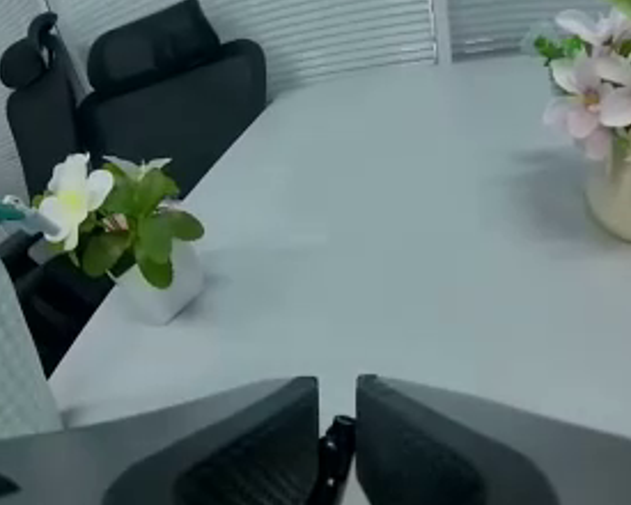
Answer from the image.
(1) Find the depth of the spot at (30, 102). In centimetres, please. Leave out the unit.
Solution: 79.1
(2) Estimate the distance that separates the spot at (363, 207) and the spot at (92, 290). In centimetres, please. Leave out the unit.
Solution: 80.4
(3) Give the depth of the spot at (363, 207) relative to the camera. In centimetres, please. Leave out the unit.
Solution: 35.0
